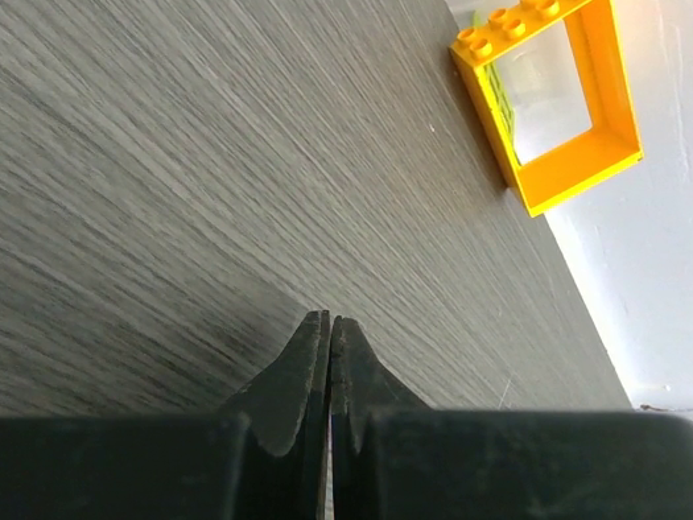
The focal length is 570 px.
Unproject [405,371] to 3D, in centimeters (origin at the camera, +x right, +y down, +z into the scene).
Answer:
(2.2, 4.1, 20.9)

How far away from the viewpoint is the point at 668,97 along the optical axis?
1.033 feet

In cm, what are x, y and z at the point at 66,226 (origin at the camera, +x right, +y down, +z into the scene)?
(-5.2, -0.6, 10.4)

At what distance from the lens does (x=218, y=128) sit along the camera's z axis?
0.140m

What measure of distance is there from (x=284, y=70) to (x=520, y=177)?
0.622ft

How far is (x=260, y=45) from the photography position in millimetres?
155

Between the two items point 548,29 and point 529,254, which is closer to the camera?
point 548,29

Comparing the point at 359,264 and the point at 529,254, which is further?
the point at 529,254

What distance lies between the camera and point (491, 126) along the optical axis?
0.286 m

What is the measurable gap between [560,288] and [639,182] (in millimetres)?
88

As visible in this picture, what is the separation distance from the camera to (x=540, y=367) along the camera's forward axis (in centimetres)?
35.2

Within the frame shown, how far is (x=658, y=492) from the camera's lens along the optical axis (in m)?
0.032

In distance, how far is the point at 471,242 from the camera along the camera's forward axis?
27.4 centimetres

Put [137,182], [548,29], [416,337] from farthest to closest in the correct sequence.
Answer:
1. [548,29]
2. [416,337]
3. [137,182]

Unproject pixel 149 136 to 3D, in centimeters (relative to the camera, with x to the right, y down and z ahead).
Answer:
(-4.2, -2.6, 12.2)

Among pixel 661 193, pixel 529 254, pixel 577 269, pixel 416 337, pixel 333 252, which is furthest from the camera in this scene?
pixel 577 269

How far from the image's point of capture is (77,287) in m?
0.105

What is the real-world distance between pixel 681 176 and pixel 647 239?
0.071m

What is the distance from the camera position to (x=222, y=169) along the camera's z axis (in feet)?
0.458

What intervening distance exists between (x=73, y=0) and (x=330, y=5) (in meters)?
0.096

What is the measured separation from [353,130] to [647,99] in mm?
213

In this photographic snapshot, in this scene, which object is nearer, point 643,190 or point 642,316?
point 643,190

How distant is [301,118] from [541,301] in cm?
25.1
